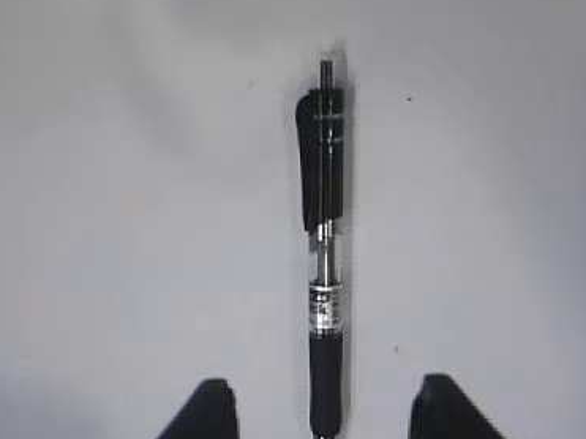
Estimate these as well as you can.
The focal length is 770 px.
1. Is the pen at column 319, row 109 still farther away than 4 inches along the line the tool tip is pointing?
Yes
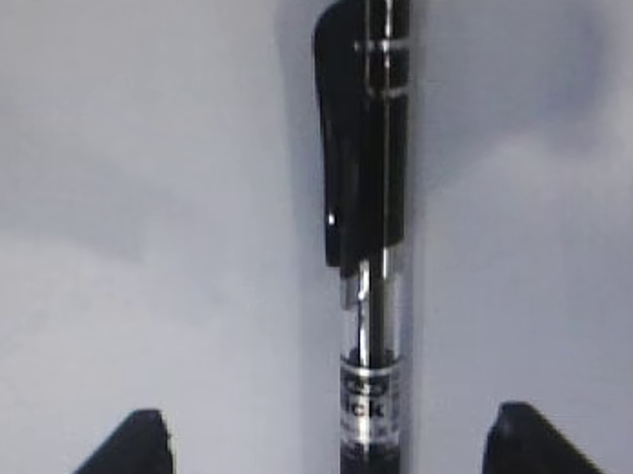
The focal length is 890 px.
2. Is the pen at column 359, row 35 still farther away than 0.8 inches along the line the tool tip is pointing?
Yes
